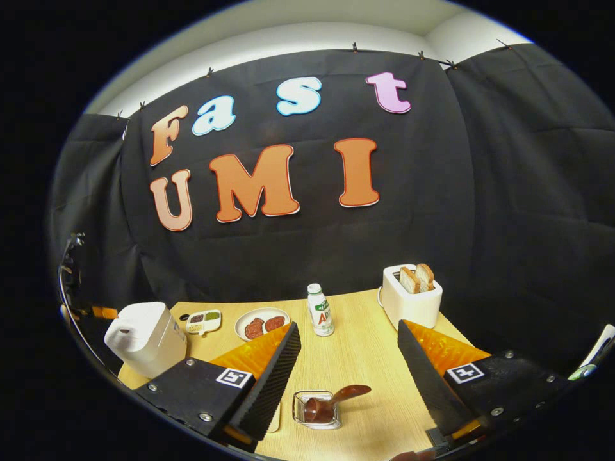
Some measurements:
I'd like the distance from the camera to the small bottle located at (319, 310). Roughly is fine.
About 522 millimetres from the camera.
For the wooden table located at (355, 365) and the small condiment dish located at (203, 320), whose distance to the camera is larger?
The small condiment dish is further.
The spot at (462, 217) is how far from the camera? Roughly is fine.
I'd say 799 millimetres.
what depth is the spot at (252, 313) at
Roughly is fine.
About 749 millimetres.
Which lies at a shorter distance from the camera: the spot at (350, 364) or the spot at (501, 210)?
Should be the spot at (350, 364).
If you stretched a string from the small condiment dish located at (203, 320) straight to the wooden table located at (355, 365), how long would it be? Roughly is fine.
About 633 millimetres.
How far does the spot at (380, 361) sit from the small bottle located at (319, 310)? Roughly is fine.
Approximately 226 millimetres.
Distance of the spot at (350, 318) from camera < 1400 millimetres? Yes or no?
Yes.
